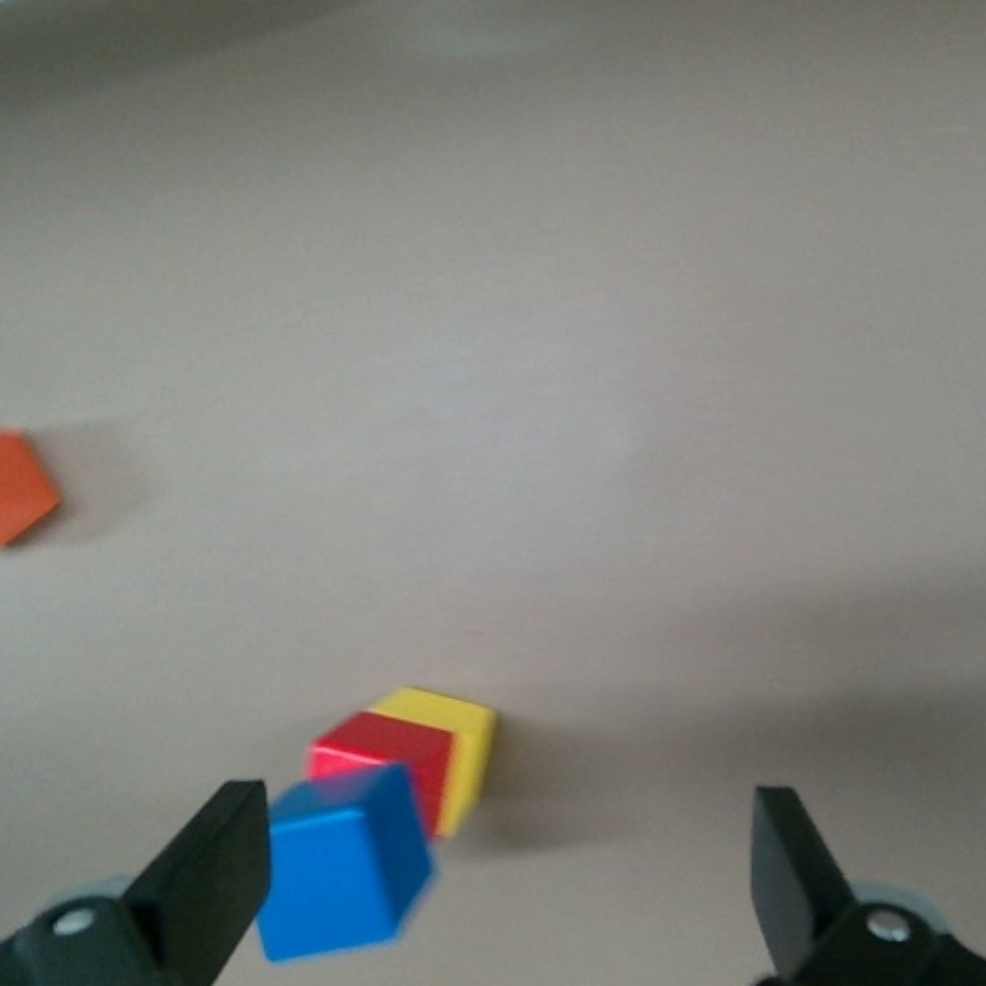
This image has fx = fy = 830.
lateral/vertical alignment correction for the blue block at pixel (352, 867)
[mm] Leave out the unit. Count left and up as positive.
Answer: (61, -69)
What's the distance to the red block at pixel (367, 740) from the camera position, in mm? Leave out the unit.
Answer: 341
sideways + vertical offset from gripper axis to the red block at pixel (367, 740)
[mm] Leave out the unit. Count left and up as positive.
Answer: (73, -57)
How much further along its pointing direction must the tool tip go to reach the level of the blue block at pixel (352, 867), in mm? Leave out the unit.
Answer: 97
